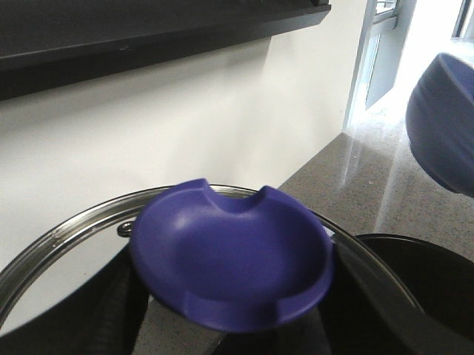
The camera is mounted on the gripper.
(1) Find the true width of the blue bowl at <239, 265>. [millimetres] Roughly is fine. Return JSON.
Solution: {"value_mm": 57}
